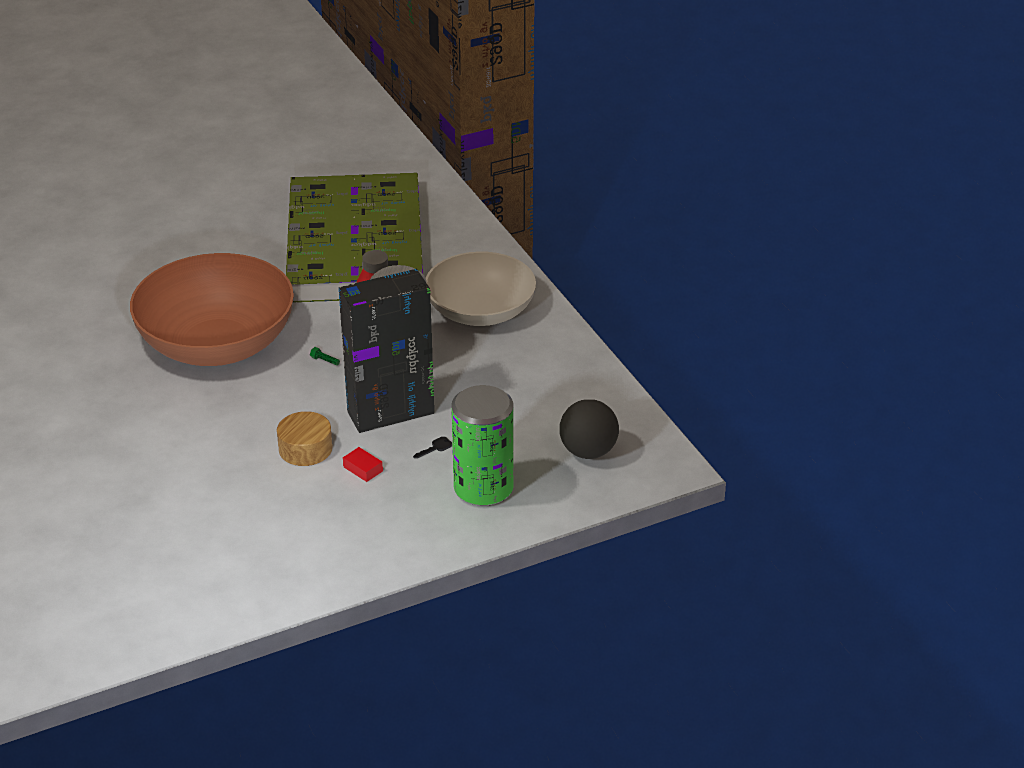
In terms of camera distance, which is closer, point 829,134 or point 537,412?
point 537,412

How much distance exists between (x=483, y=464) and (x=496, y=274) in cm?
42.4

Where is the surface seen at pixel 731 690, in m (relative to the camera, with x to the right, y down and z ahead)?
(0.362, 0.506, 3.095)

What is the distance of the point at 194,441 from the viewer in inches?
83.89

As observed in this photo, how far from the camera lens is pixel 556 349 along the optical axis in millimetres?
2266

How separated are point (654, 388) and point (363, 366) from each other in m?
1.700

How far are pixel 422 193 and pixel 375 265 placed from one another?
0.358 metres

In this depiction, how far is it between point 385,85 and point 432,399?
1.754m

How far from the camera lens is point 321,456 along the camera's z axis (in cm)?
209.7

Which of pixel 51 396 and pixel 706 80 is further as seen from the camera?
pixel 706 80

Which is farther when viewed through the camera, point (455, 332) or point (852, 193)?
point (852, 193)

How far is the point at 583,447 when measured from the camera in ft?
6.788

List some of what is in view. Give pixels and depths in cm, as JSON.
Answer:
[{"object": "ball", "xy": [589, 429], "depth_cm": 206.1}, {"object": "cylinder", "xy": [304, 438], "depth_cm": 208.6}]

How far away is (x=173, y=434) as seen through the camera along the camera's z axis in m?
2.141

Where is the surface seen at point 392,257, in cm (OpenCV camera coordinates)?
(-15.1, -16.0, 237.0)

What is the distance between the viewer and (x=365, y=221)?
2435 millimetres

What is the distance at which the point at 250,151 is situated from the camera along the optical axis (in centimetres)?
262.7

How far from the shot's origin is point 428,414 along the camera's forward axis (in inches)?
85.26
